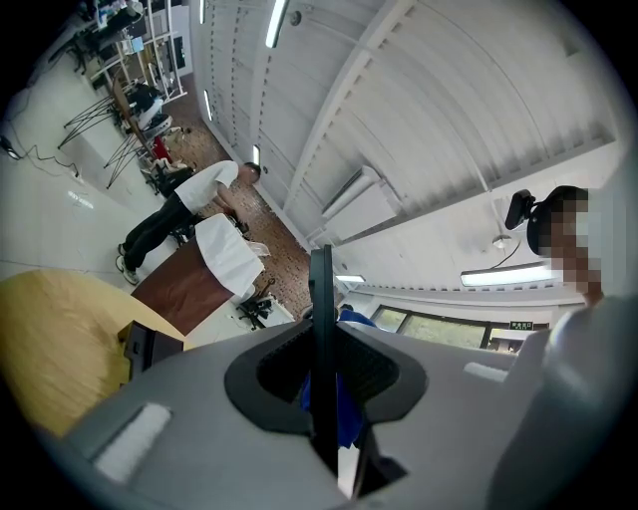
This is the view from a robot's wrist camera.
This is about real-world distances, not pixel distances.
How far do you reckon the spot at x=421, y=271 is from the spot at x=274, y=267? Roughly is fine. 3.6m
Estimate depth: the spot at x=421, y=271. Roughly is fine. 2.4m
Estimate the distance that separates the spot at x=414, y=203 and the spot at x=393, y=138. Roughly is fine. 0.9m
